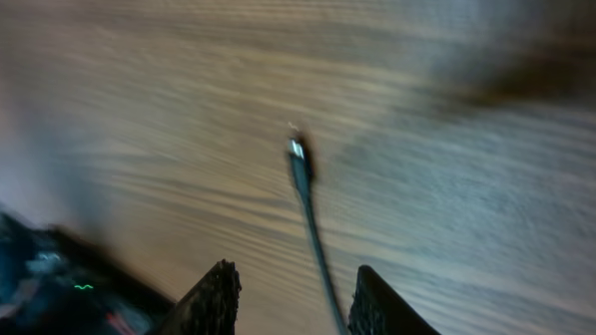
distance the surface at (124, 7) to the surface at (360, 274) ... 17.6 centimetres
the surface at (360, 274) distance to camera ... 8.8 centimetres
the surface at (279, 278) ↔ the surface at (211, 254) distance ... 6.5 centimetres
the surface at (293, 297) distance from lens ... 22.2 centimetres
sensor-to-surface at (124, 7) distance ... 16.8 centimetres
distance from camera to the surface at (482, 17) ... 9.3 centimetres
depth of the surface at (211, 254) ... 25.4 centimetres
